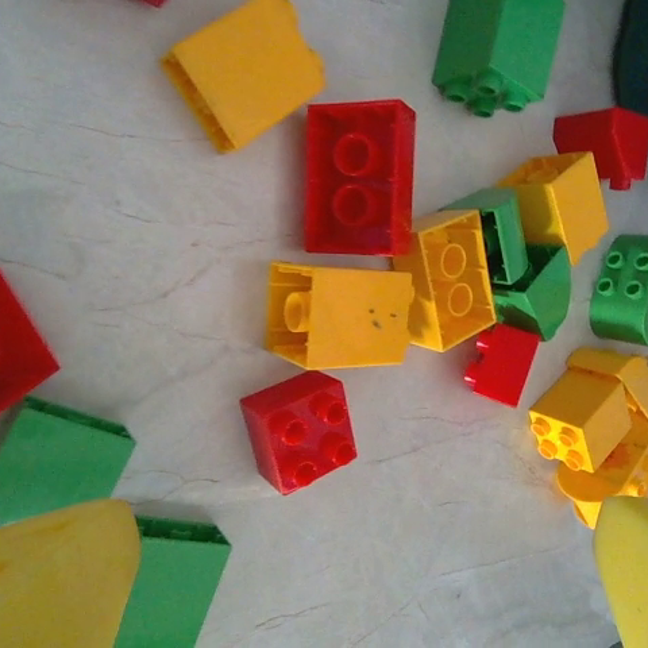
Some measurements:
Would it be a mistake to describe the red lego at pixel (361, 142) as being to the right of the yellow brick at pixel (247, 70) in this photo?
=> no
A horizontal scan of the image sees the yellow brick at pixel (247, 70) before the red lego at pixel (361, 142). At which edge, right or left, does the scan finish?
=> right
